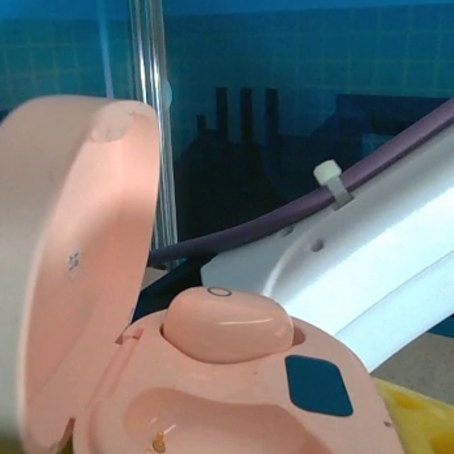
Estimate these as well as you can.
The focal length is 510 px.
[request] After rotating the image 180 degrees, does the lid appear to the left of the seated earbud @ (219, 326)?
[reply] no
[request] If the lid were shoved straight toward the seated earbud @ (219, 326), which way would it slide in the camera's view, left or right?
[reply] right
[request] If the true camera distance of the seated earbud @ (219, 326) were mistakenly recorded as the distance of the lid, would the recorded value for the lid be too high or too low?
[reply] too high
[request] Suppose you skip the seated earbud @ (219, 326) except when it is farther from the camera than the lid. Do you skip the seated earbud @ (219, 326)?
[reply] no
